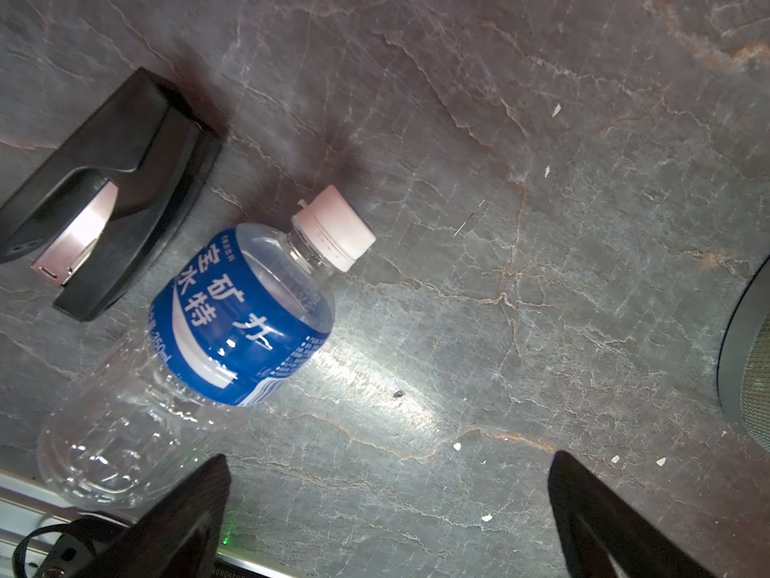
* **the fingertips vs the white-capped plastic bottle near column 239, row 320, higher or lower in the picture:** lower
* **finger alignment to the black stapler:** left: 116 mm and up: 57 mm
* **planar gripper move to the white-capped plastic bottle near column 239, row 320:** left: 53 mm and up: 26 mm
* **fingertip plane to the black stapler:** 71 mm
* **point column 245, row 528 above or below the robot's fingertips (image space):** below
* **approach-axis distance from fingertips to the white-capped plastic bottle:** 36 mm
